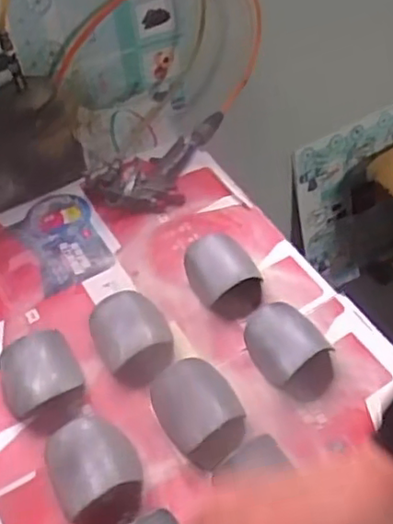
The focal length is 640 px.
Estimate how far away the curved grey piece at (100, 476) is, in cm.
64.8
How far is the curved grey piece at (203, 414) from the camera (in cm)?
69.1
